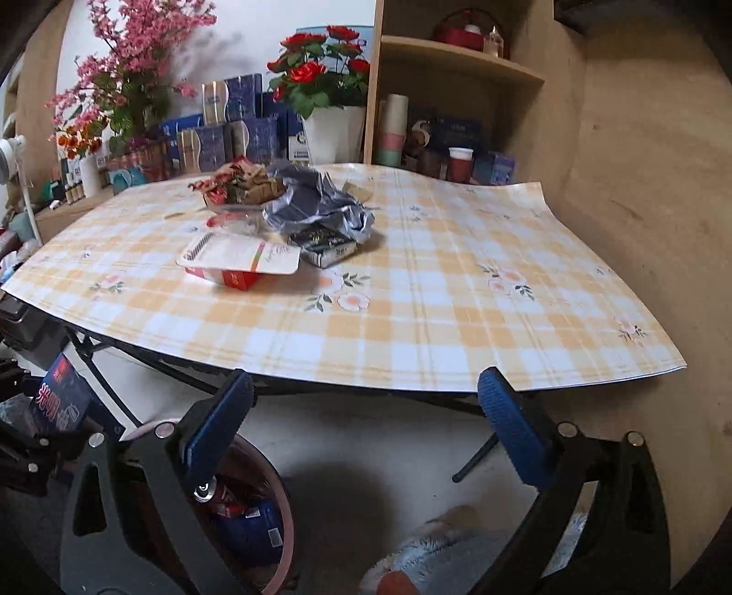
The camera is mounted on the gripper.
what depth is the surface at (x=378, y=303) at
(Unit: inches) It's about 9.5 inches away.
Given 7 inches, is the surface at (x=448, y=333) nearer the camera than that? nope
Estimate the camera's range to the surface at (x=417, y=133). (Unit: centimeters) It's 74.5 centimeters away.
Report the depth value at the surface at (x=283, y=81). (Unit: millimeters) Approximately 508 millimeters.
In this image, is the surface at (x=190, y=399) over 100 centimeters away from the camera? nope
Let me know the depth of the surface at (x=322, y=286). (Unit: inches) 10.0 inches, roughly.
